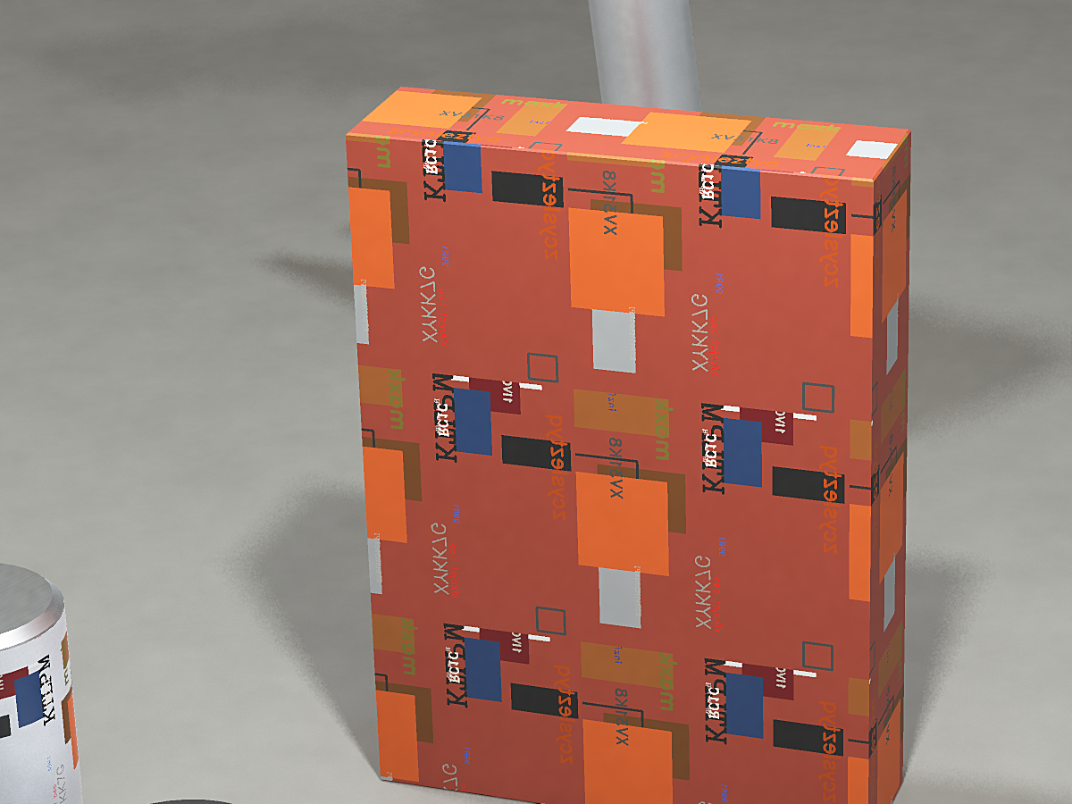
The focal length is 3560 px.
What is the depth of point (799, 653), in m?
1.34
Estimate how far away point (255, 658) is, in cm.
153.1
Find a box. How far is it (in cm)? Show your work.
Position in the image: (633, 448)
Edges: (362, 443), (906, 450)
Size in the image = √((906 - 362)² + (450 - 443)²) = 544 px
Physical size ≈ 20.8 cm
Distance from the camera = focal length × physical size / size in the image = 3560 × 20.8 / 544 = 136.1 cm
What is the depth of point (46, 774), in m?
1.35
